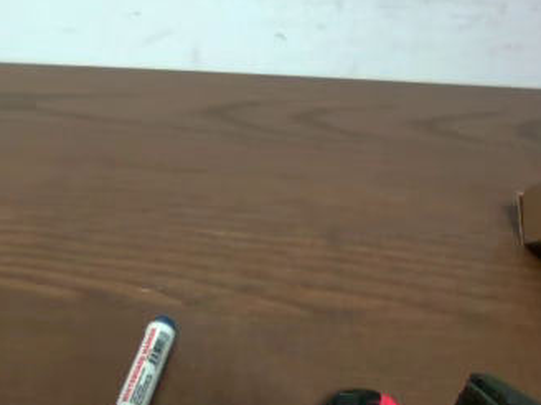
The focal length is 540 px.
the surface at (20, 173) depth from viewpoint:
40 cm
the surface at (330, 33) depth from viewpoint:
56 cm
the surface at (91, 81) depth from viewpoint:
55 cm
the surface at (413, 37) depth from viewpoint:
57 cm
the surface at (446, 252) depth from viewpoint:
37 cm
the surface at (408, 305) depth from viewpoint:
33 cm
